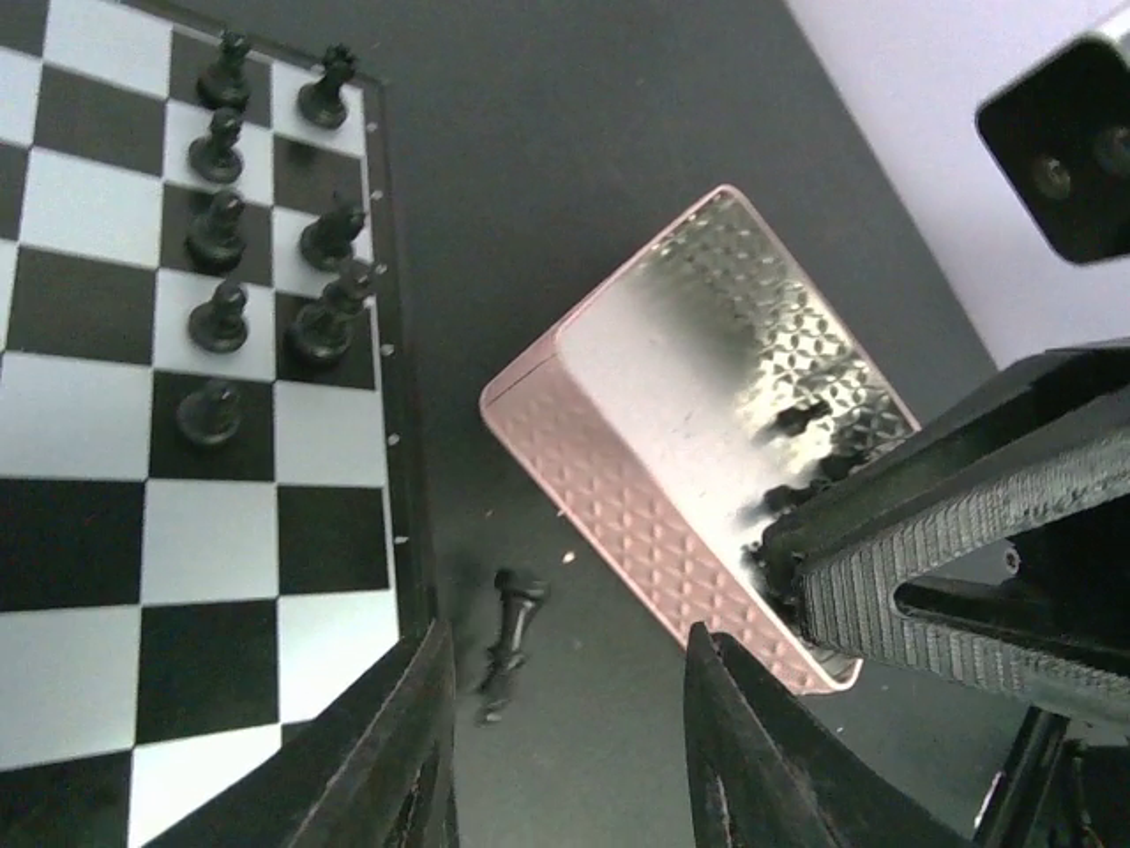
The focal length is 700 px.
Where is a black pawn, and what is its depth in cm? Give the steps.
Pixel: (323, 106)
Edges: (318, 126), (335, 45)
Size in the image = √((335 − 318)² + (126 − 45)²) = 83 px
Physical size ≈ 2.8 cm
Depth = focal length × physical size ÷ size in the image = 700 × 2.8 ÷ 83 = 23.6 cm
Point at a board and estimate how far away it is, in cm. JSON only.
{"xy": [195, 596], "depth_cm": 17.2}
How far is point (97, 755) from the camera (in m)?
0.150
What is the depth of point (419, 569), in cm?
20.9
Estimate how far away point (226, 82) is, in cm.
22.2
